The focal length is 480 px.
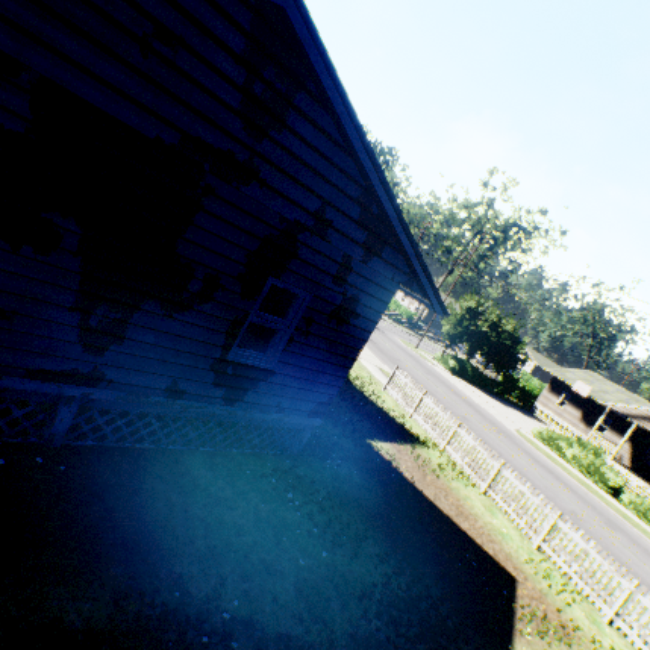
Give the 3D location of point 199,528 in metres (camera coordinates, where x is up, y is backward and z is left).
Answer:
(-2.96, -7.01, 1.79)

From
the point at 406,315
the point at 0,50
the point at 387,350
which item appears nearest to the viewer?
the point at 0,50

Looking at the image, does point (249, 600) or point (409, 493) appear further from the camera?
point (409, 493)

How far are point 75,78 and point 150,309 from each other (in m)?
2.86

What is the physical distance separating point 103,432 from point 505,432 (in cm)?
2518

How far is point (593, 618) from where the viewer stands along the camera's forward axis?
1035cm

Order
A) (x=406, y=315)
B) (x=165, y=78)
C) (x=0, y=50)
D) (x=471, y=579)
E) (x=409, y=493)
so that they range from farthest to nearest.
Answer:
(x=406, y=315) > (x=409, y=493) > (x=471, y=579) > (x=165, y=78) > (x=0, y=50)

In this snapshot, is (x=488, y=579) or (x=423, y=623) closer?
(x=423, y=623)

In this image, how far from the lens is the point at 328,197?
26.7ft

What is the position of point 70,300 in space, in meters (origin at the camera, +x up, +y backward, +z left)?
(0.27, -6.50, 3.15)

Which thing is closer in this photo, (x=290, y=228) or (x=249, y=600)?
(x=249, y=600)

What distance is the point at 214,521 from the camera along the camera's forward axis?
7303 millimetres

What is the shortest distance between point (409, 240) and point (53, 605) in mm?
7249

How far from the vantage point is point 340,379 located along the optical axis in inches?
413

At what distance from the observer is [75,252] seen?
629 centimetres

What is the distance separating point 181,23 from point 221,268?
9.90 ft

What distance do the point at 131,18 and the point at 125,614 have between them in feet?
20.6

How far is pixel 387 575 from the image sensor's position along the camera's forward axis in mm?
8032

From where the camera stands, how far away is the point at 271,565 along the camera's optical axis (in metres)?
6.96

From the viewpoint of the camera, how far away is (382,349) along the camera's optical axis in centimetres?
3326

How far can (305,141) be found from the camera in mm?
7438

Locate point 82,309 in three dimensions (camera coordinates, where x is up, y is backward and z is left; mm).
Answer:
(159, -6639, 3078)

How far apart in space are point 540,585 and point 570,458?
21128 millimetres
